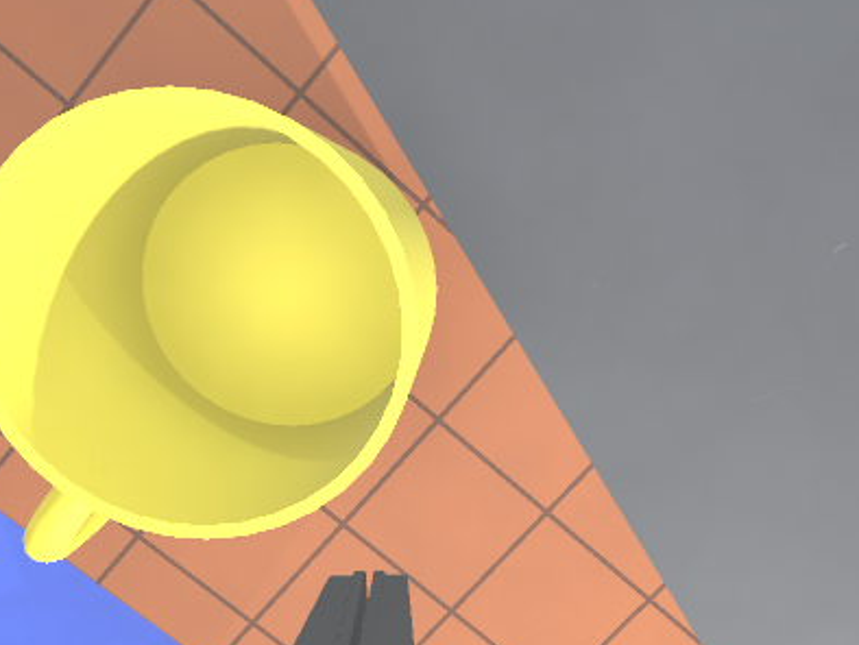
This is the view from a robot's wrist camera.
[request] To get my fingers lined up with the mug, which way and how far do I move sideways?
[reply] left: 7.4 centimetres
[request] The mug: still ahead of the fingertips after they advance 20 centimetres in the direction they face? Answer yes or no.
[reply] no
[request] If the hand keeps moving straight where it points, how far until the fingertips are level with the spot at <129, 513>?
[reply] around 5.8 centimetres
